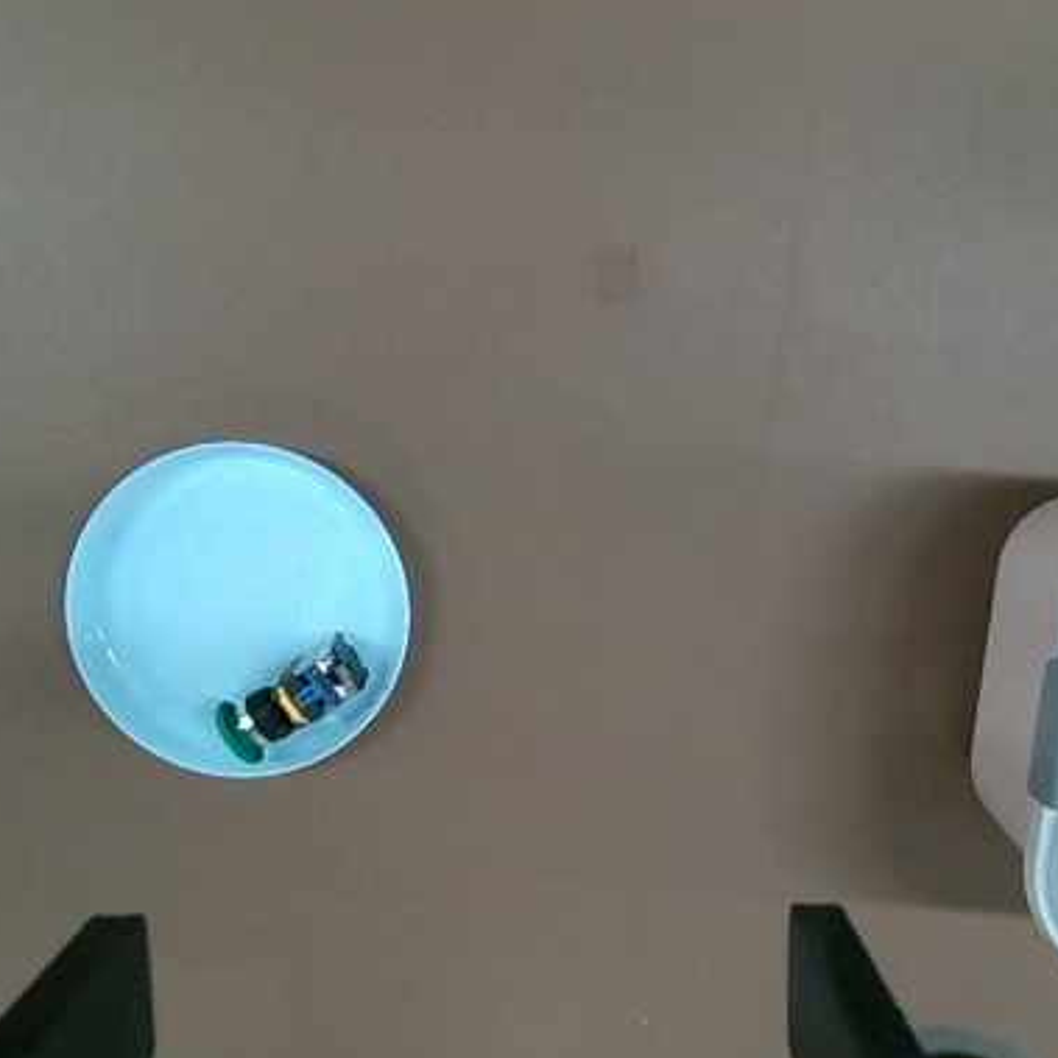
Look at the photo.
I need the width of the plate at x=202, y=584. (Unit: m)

0.187

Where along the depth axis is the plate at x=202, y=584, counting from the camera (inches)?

23.4

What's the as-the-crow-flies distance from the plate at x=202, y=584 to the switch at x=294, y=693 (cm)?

8.3

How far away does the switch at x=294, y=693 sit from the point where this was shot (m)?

0.569

